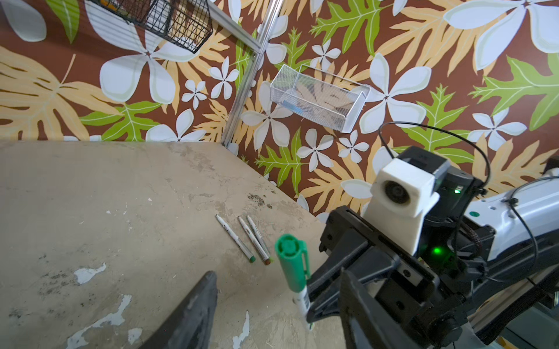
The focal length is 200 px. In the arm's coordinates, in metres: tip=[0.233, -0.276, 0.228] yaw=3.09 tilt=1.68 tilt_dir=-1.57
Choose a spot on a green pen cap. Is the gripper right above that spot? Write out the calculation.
Green pen cap: pixel (290, 247)
Spot straight below the gripper: (276, 285)
Gap right in the picture ~ -0.002 m
Gap up in the picture ~ 0.003 m
Picture right, in the arm's axes = (cos(yaw), sin(yaw)) = (cos(3.09), sin(3.09)) = (-0.999, 0.052)
Picture up, in the arm's axes = (-sin(yaw), cos(yaw)) = (-0.052, -0.999)
Move = gap right * picture right + gap up * picture up = -0.002 * (-0.999, 0.052) + 0.003 * (-0.052, -0.999) = (0.002, -0.003) m
Goal = tip + move = (0.233, -0.276) + (0.002, -0.003) = (0.235, -0.279) m
Length of the move = sqrt(0.002**2 + (-0.003)**2) = 0.004 m
Lined up (within 0.02 m)? 0.004 < 0.02, so yes
